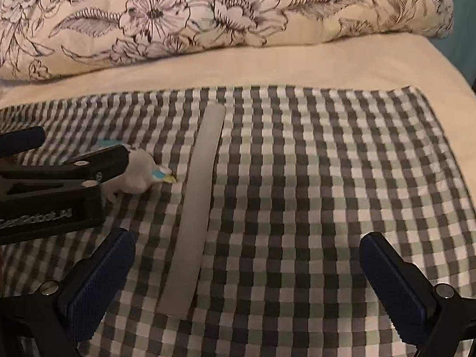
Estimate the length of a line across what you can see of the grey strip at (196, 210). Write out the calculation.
Real size ≈ 2.2 cm
Endpoints: (182, 207), (209, 213)
Apparent size = √((209 − 182)² + (213 − 207)²) = 28 px
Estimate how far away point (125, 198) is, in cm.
22.5
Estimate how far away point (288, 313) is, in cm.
15.1
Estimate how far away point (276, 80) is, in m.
0.314
